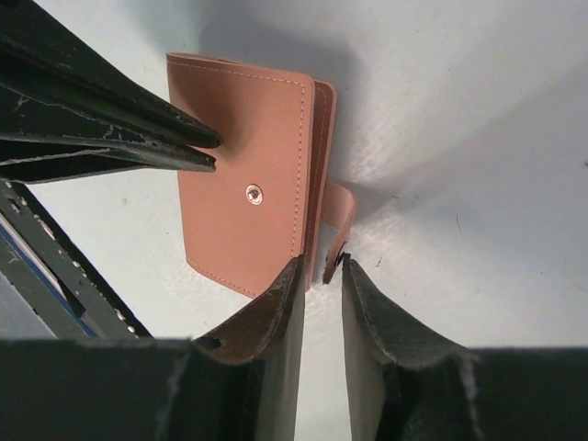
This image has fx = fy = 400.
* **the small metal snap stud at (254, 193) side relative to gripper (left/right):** Left.
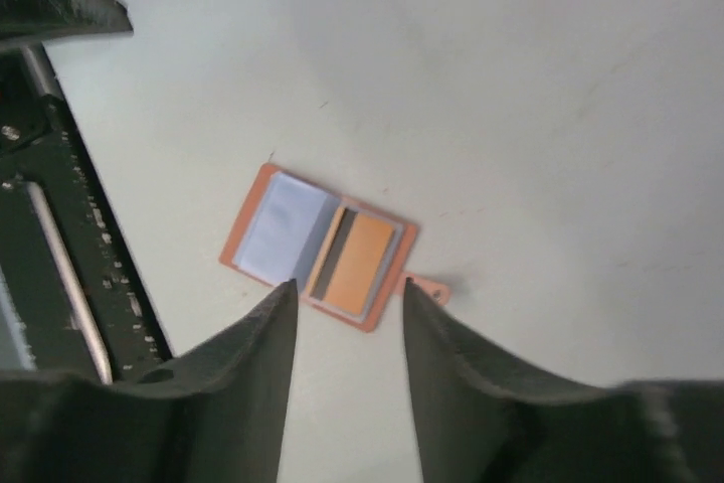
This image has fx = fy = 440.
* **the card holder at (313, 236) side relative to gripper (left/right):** Left.
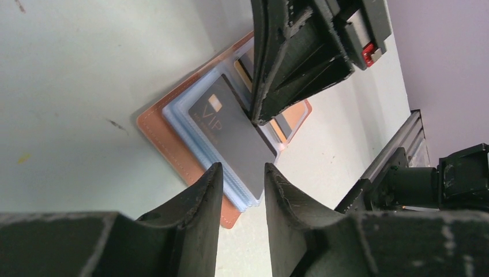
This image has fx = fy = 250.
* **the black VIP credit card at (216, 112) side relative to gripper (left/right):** Left.
